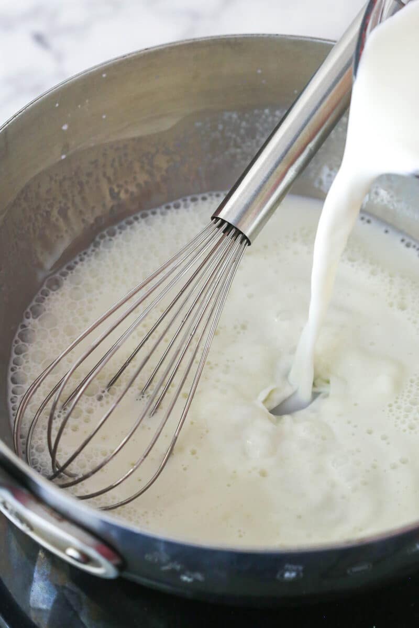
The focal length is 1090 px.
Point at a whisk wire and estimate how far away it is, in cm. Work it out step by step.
Location: (185, 339)
Endpoints: (52, 477), (238, 231)
Size in pixels = √((238 - 52)² + (477 - 231)²) = 308 px
Real size ≈ 13.0 cm
Distance = focal length × real size / size in pixels = 1090 × 13.0 / 308 = 46.0 cm
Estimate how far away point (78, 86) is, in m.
0.50
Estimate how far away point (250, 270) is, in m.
0.54
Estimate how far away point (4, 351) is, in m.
0.49
